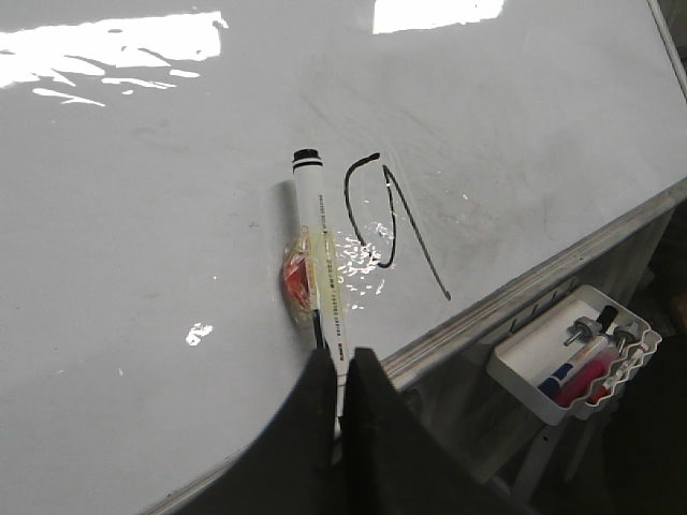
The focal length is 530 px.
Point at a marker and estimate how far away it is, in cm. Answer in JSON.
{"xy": [308, 171], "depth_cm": 26.6}
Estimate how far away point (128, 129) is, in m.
0.245
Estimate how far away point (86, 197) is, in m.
0.230
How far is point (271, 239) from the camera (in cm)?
27.5
